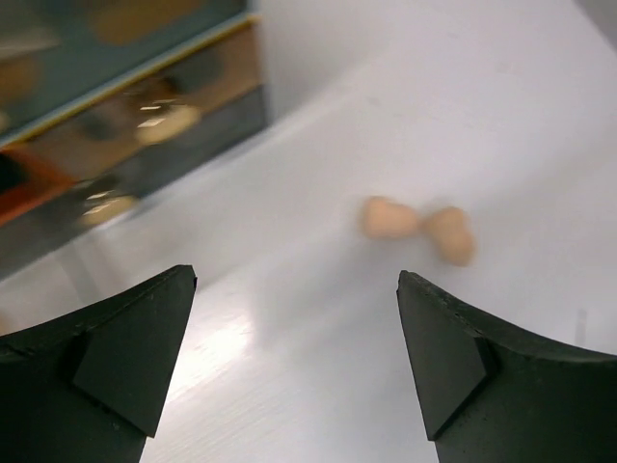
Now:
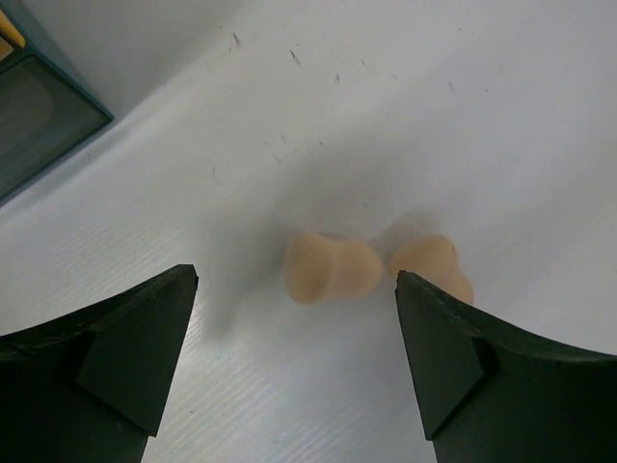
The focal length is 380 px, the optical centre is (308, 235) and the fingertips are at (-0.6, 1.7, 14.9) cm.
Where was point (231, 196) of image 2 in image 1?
[331, 176]
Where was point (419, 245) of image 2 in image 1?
[440, 213]
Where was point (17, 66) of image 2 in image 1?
[250, 92]
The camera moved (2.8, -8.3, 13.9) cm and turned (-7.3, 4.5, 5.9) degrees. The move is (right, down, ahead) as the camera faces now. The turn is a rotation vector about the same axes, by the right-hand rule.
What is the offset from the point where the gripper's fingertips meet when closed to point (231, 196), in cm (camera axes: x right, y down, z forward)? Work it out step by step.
Match in image 1: (331, 176)
Lens distortion: small
With the camera's turn undone = (331, 176) rotated by (7.3, -4.5, -5.9) degrees = (292, 125)
Parallax in y = 125 - 196 = -71 px
Pixels from centre = 125 - 235 = -110 px
Depth = (focal length * move down - pixels from centre * move ahead) / parallax = (380 * (-8.3) - (-110) * 13.9) / (-71) = (-3154 - (-1529)) / (-71) = -1625 / (-71) = 22.9 cm
Right of the camera = (x - centre x) * depth / focal length = (231 - 308) * 22.9 / 380 = -4.6 cm
Down from the camera = (y - centre y) * depth / focal length = (196 - 235) * 22.9 / 380 = -2.4 cm
From the fingertips = (right, down, depth) - fingertips = (-4.6, -2.4, 22.9) - (-0.6, 1.7, 14.9) = (-4.0, -4.1, 8.0) cm
Is that point where the fingertips would close? no
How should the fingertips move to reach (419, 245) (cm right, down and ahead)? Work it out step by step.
Match in image 1: (440, 213)
Lens distortion: small
With the camera's turn undone = (440, 213) rotated by (7.3, -4.5, -5.9) degrees = (404, 153)
Parallax in y = 153 - 245 = -92 px
Pixels from centre = 153 - 235 = -82 px
Depth = (focal length * move down - pixels from centre * move ahead) / parallax = (380 * (-8.3) - (-82) * 13.9) / (-92) = (-3154 - (-1139.8)) / (-92) = -2014.2 / (-92) = 21.9 cm
Right of the camera = (x - centre x) * depth / focal length = (419 - 308) * 21.9 / 380 = 6.4 cm
Down from the camera = (y - centre y) * depth / focal length = (245 - 235) * 21.9 / 380 = 0.6 cm
From the fingertips = (right, down, depth) - fingertips = (6.4, 0.6, 21.9) - (-0.6, 1.7, 14.9) = (7.0, -1.1, 7.0) cm
Is that point where the fingertips would close? no
